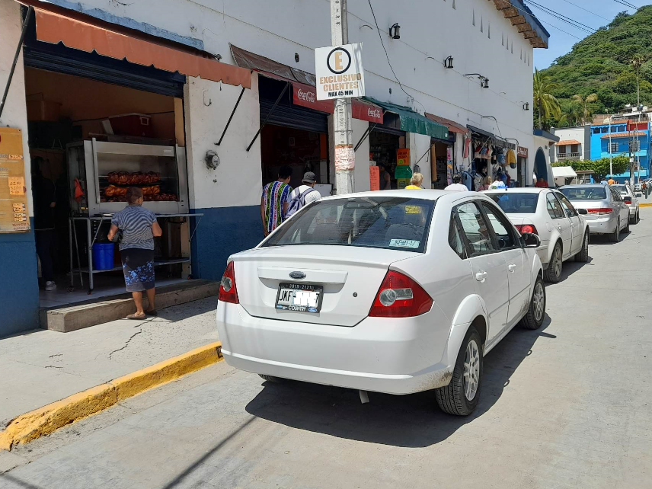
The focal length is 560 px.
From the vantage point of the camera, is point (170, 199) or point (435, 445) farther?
point (170, 199)

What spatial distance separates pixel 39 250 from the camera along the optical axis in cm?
794

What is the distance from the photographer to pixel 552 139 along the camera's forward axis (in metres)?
35.3

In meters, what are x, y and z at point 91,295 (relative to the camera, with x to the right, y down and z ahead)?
(-3.03, 0.65, 7.30)

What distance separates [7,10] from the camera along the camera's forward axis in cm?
604

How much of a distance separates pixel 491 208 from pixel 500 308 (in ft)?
3.65

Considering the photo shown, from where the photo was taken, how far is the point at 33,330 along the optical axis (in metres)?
6.35

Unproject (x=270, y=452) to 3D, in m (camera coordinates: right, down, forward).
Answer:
(-0.36, 1.35, 3.65)

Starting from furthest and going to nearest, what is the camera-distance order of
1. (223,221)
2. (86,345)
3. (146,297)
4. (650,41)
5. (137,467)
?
(650,41) > (223,221) > (146,297) > (86,345) > (137,467)

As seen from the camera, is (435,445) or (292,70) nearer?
(435,445)

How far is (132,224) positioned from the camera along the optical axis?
6.58 meters

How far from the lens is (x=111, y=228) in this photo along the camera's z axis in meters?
6.53

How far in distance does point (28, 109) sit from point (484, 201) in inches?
328

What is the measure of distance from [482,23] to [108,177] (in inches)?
716

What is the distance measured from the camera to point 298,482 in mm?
3239

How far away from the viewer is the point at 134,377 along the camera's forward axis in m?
4.85

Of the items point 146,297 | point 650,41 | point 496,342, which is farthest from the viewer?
point 650,41

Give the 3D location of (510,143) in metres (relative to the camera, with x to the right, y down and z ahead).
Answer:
(7.95, -4.34, 23.94)

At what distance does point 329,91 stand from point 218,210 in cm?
272

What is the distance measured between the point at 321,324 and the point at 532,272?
3128 millimetres

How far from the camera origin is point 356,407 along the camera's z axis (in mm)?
4351

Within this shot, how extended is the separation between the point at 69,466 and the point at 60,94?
822 centimetres

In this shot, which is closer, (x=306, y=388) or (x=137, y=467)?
(x=137, y=467)
